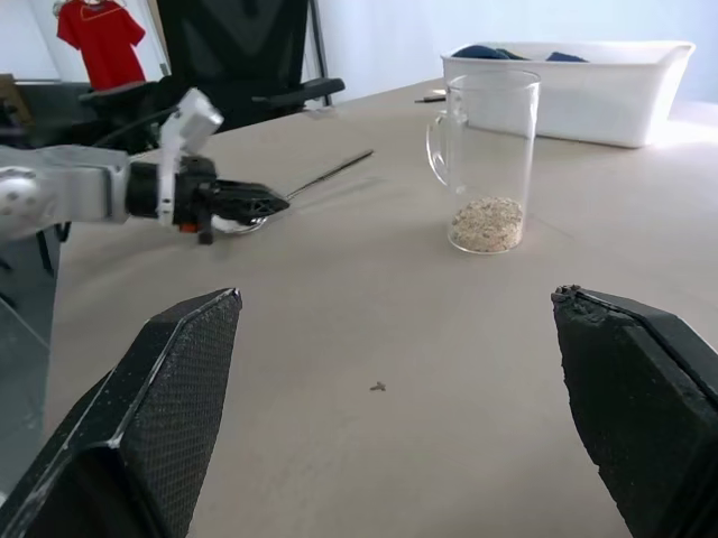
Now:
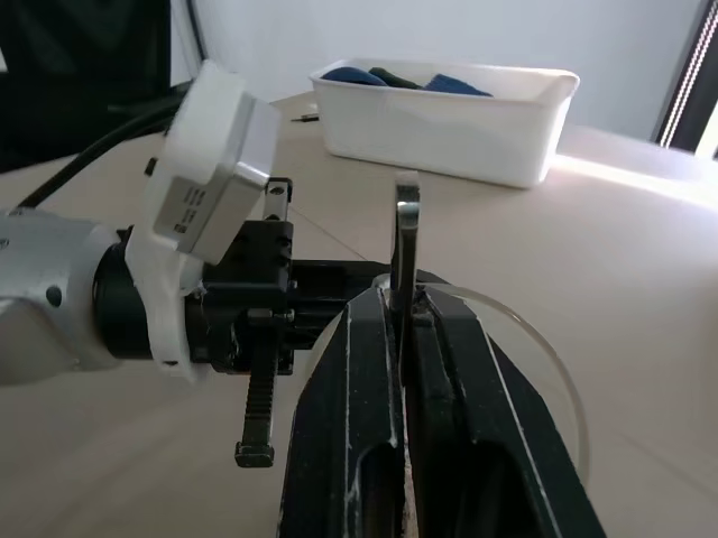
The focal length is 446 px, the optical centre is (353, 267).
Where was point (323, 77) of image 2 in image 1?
[453, 56]
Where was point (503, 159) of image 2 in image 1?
[615, 119]
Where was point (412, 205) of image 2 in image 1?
moved
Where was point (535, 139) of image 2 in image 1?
[647, 99]
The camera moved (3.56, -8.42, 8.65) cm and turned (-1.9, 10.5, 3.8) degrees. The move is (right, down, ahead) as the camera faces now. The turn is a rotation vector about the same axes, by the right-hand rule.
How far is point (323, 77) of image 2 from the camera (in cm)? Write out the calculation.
Same point in image 1: (453, 56)
Lens distortion: small
With the camera's turn undone = (453, 56) rotated by (1.9, -10.5, -3.8) degrees = (356, 39)
Parallax in y = 39 − 77 = -38 px
Pixels from centre = 39 − 267 = -228 px
Depth = (focal length × move down − pixels from centre × move ahead) / parallax = (446 × (-8.42) − (-228) × 8.65) / (-38) = (-3755.32 − (-1972.2)) / (-38) = -1783.12 / (-38) = 46.9 cm
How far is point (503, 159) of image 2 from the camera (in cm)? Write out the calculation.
Same point in image 1: (615, 119)
Lens distortion: small
With the camera's turn undone = (615, 119) rotated by (1.9, -10.5, -3.8) degrees = (507, 102)
Parallax in y = 102 − 159 = -57 px
Pixels from centre = 102 − 267 = -165 px
Depth = (focal length × move down − pixels from centre × move ahead) / parallax = (446 × (-8.42) − (-165) × 8.65) / (-57) = (-3755.32 − (-1427.25)) / (-57) = -2328.07 / (-57) = 40.8 cm
